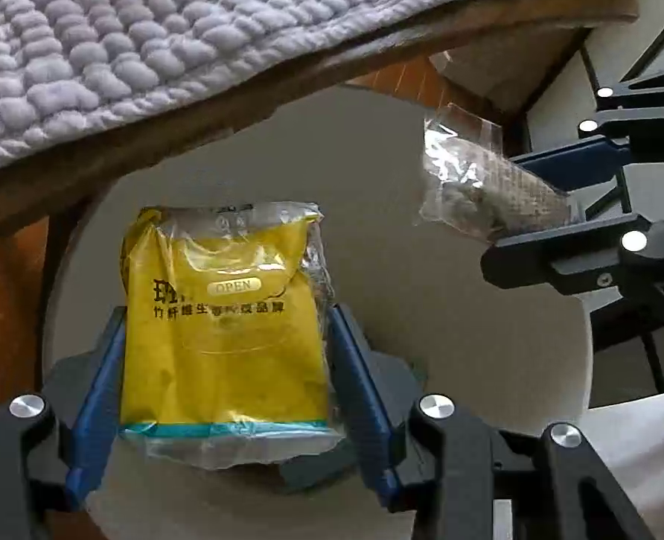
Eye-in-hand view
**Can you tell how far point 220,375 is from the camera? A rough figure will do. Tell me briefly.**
Roughly 9cm from the viewpoint.

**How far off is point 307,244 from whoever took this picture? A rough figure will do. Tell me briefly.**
I'd estimate 11cm.

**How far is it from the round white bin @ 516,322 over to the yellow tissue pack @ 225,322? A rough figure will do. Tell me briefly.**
Best guess: 20cm.

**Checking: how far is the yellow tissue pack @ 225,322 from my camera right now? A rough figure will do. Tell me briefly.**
Looks like 10cm.

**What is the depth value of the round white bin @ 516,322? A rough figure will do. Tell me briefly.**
Around 25cm.

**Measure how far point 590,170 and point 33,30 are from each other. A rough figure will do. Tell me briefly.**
Approximately 19cm.

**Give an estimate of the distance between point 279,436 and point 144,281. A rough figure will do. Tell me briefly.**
Around 5cm.

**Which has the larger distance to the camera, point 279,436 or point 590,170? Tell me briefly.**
I'd go with point 590,170.

